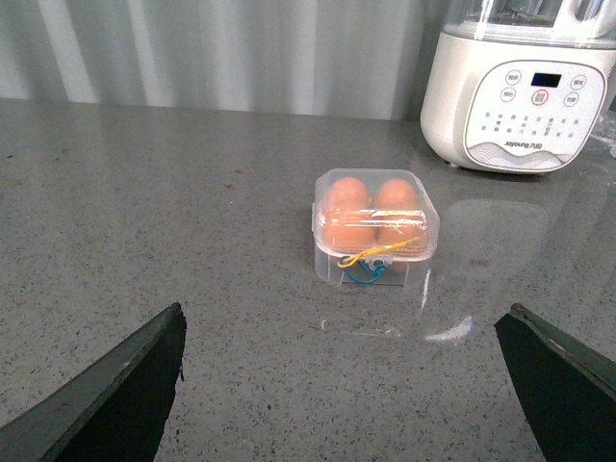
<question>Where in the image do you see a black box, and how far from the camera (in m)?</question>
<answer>I can't tell, because I don't see any black box.</answer>
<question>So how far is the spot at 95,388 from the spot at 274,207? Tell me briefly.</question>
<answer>Straight-line distance, the spot at 95,388 to the spot at 274,207: 0.367 m.</answer>
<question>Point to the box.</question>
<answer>375,227</answer>
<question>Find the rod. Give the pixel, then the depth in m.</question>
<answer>I can't spot any rod.</answer>
